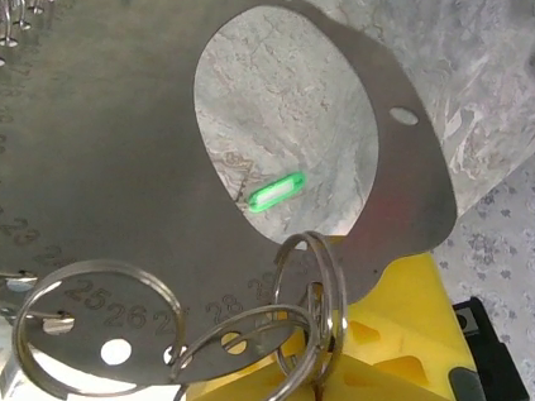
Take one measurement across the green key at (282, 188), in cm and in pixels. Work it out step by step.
Actual size ≈ 4.8 cm
Edge pixels: (247, 206), (305, 177)
Size in pixels = sqrt((305 - 247)^2 + (206 - 177)^2) = 65 px
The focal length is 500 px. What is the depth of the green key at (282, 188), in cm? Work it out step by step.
Depth = focal length * actual size / size in pixels = 500 * 4.8 / 65 = 36.9 cm
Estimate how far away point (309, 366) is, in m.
0.08
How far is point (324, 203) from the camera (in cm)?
42.6
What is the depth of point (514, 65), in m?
0.42
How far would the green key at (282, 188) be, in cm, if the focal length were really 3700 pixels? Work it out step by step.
Depth = focal length * actual size / size in pixels = 3700 * 4.8 / 65 = 273.2 cm
